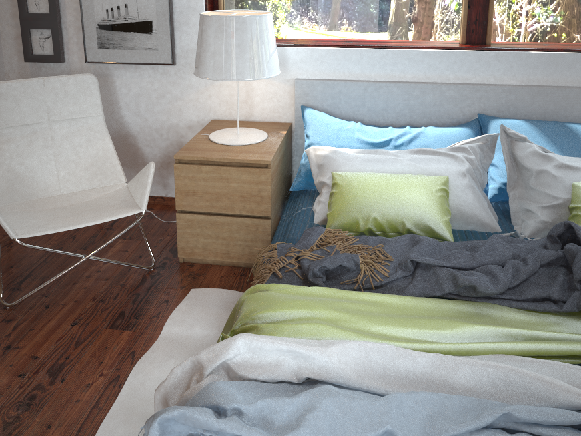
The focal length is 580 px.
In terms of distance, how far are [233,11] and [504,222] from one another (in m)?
1.52

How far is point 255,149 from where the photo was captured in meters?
2.58

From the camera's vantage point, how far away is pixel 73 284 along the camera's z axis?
8.34ft

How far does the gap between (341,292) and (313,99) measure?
1375mm

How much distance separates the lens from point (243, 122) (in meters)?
2.99

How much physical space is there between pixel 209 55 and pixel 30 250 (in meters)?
1.28

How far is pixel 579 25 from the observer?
108 inches

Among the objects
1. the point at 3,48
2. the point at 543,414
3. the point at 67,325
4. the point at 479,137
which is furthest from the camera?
the point at 3,48

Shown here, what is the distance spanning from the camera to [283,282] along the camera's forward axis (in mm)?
1986

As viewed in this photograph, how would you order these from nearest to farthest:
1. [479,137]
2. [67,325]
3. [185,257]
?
[67,325] → [479,137] → [185,257]

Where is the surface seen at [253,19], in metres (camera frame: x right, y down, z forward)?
(-0.16, -0.84, 2.39)

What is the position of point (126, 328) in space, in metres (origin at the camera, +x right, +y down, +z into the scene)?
(-0.61, 0.40, 2.27)

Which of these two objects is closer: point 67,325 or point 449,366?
point 449,366

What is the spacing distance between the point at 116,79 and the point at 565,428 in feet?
8.40

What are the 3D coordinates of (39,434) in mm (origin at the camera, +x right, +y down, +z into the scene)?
(-725, 611, 1814)

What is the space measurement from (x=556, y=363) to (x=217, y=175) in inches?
57.5

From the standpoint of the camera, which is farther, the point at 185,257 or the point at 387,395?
the point at 185,257

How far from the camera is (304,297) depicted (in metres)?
1.76

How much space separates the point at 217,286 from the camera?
2.54 meters

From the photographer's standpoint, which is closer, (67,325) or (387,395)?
(387,395)

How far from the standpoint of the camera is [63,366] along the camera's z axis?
2.08 meters

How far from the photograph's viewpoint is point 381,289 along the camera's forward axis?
1.88 m

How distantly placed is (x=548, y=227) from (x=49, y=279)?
2.04 m
